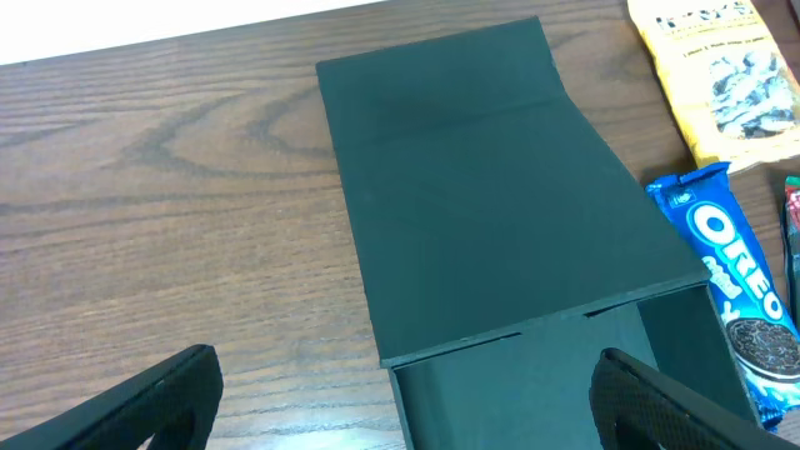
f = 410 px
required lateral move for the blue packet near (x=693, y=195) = right
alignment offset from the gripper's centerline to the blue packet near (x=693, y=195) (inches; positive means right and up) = (8.5, -1.5)
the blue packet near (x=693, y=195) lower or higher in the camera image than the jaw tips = higher
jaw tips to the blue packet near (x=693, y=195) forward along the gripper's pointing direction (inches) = 8.2
